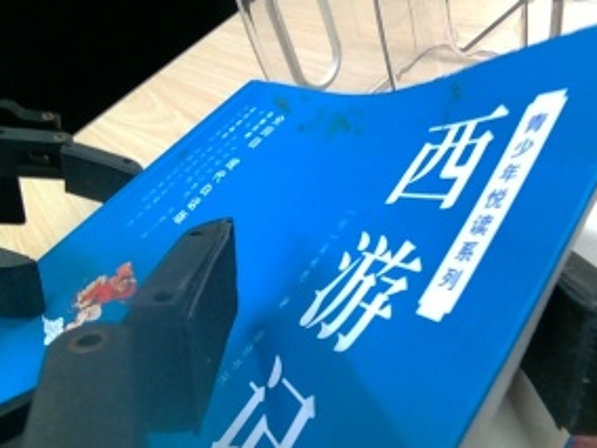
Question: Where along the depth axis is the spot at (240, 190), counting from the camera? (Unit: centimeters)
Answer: I'd estimate 15.2 centimetres.

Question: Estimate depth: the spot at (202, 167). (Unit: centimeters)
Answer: About 17.2 centimetres.

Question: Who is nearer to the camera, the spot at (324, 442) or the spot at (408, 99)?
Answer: It looks like the spot at (324, 442) is nearer.

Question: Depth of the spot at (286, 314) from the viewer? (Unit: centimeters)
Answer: Maybe 10.6 centimetres.

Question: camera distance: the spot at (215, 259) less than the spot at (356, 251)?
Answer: Yep.

